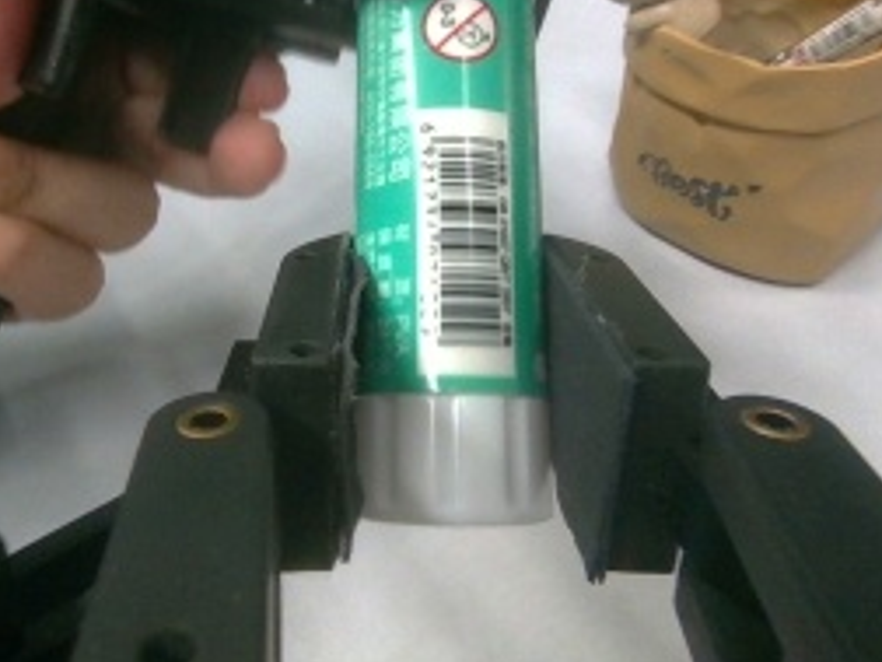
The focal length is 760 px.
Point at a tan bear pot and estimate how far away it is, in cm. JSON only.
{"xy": [764, 152], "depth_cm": 19.4}
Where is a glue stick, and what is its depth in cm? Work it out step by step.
Location: (449, 394)
Opposite edges: (359, 188), (537, 182)
Apparent size = √((537 − 359)² + (188 − 182)²) = 178 px
True size ≈ 2.0 cm
Depth = focal length × true size ÷ apparent size = 760 × 2.0 ÷ 178 = 8.5 cm
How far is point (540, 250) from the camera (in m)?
0.087
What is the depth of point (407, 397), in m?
0.079
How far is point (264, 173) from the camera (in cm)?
16.6
